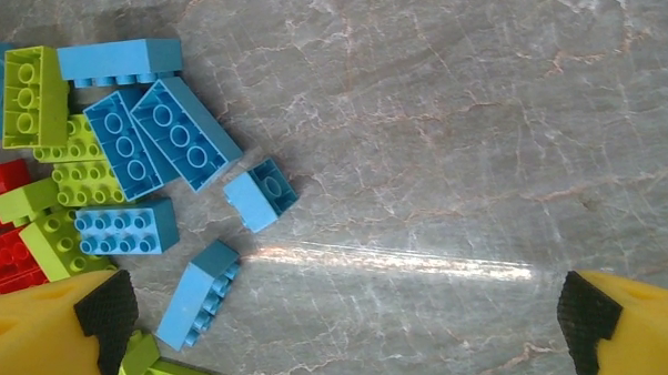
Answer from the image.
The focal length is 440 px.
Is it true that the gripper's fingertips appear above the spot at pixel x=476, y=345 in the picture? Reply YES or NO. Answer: YES
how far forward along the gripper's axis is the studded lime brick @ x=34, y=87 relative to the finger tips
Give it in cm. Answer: 19.1
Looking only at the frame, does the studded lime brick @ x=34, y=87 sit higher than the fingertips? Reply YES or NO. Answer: YES
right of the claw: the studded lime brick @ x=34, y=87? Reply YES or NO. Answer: NO
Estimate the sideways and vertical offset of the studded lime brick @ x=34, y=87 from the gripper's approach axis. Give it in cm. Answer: 19.9 left, 2.5 down
